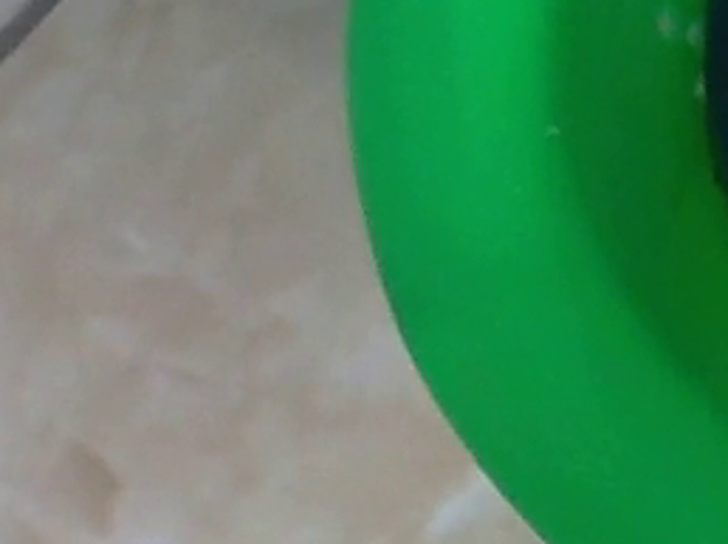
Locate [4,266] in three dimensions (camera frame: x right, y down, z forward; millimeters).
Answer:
(-74, -1, 224)

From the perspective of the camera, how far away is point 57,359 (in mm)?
218

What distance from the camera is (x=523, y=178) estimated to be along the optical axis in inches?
4.09

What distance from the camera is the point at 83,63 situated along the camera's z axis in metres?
0.226

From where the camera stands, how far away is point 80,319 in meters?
0.218

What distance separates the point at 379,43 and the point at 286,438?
0.369 feet

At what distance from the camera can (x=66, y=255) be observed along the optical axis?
0.221 m

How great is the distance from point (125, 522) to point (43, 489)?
0.019 metres

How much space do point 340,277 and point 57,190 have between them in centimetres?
6.3

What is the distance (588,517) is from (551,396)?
0.43 inches

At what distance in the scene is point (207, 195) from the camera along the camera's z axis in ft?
0.705

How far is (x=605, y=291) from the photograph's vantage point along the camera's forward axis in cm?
10.2

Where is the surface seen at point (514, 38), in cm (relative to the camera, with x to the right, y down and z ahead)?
(1.4, -2.2, 10.6)

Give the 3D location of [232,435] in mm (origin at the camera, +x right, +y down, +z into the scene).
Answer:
(-25, 31, 207)

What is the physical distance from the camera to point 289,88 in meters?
0.213

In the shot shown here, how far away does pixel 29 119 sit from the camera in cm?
22.8
